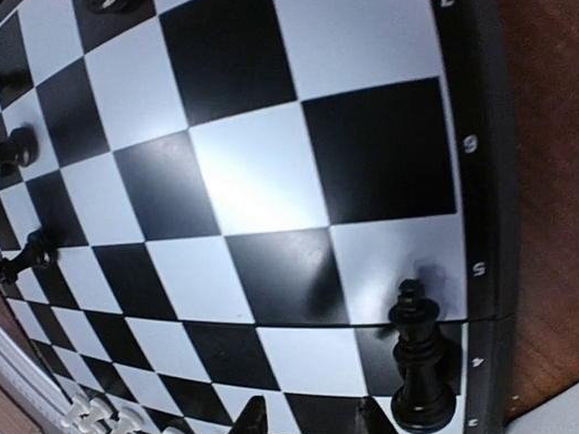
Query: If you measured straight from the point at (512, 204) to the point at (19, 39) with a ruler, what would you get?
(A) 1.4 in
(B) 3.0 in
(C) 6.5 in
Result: C
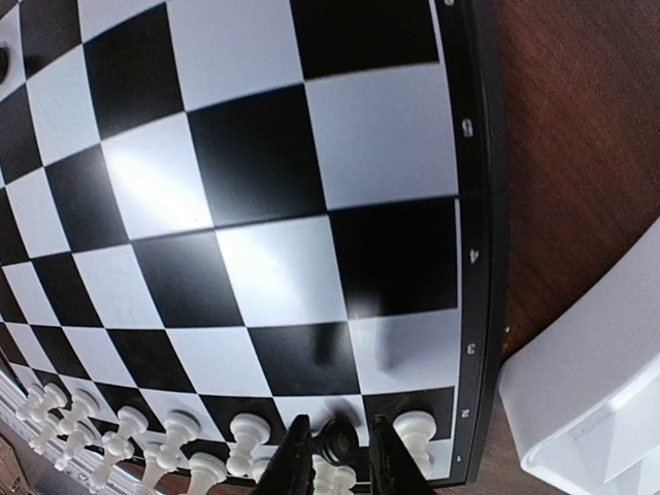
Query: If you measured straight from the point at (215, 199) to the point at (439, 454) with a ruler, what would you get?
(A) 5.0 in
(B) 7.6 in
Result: A
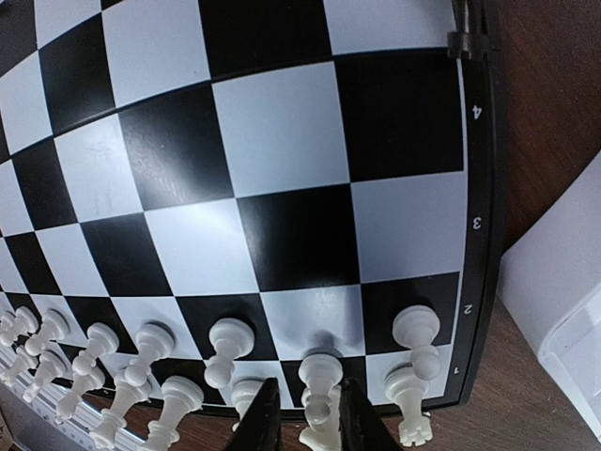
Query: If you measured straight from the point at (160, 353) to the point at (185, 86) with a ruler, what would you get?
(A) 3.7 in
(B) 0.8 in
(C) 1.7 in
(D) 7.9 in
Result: A
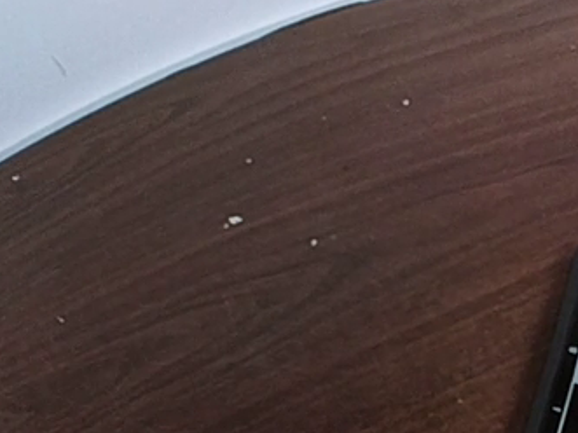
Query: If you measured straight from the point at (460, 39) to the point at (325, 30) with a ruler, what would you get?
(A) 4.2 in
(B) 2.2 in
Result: A
